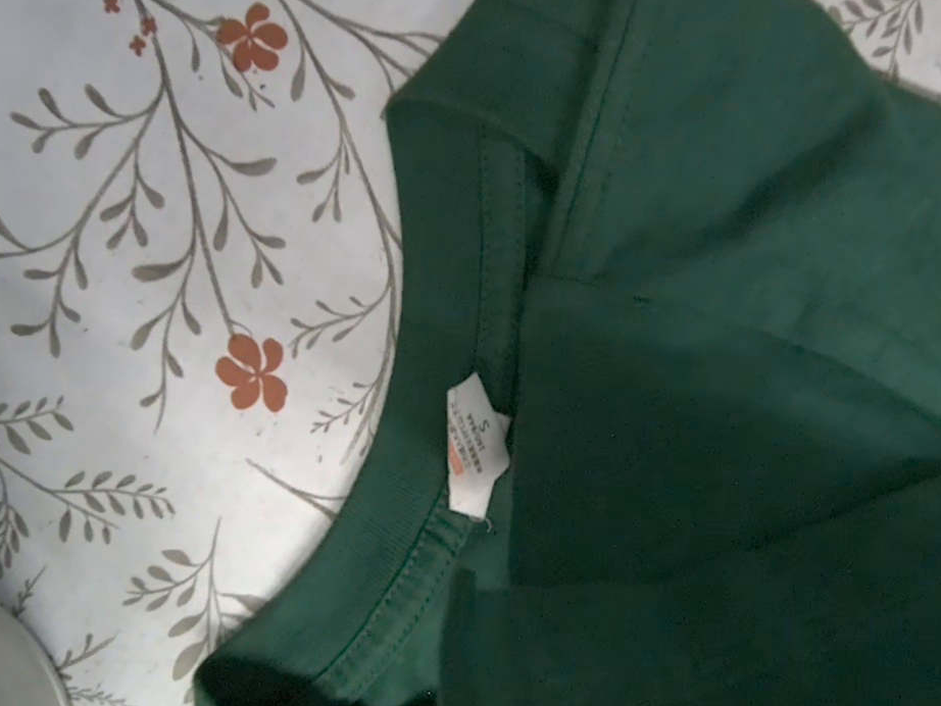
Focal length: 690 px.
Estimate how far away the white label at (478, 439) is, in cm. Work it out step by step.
Actual span ~ 3.2 cm
Opposite edges: (478, 375), (478, 518)
Span in the image = 518 - 375 = 143 px
Distance = focal length * actual span / span in the image = 690 * 3.2 / 143 = 15.4 cm
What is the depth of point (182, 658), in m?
0.18
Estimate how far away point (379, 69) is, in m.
0.17
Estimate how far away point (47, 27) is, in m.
0.17
